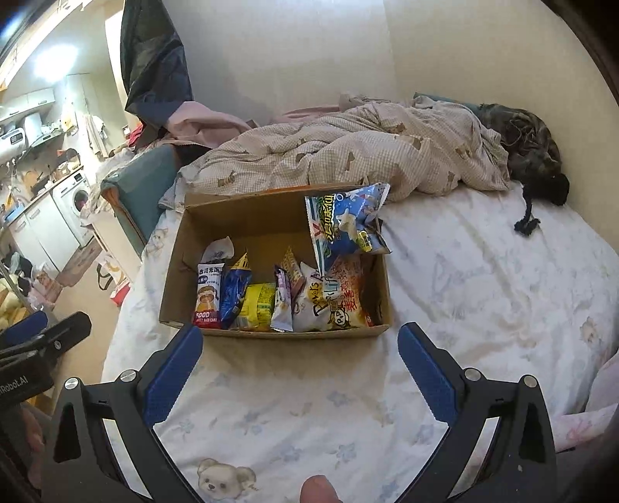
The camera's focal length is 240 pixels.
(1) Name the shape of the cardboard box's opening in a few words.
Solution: Roughly rectangular
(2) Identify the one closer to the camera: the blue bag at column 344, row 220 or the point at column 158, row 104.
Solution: The blue bag at column 344, row 220
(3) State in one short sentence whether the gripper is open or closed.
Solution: The gripper is open.
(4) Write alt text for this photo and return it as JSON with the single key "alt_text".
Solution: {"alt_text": "An open gripper in front of a cardboard box of colorful snack packages on a bed with rumpled bedding, with a kitchen area visible at the left."}
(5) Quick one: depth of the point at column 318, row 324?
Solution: 29.3 cm
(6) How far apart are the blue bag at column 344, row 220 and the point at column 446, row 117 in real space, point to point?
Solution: 60.9 cm
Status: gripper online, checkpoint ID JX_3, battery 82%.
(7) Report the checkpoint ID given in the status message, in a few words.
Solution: JX_3
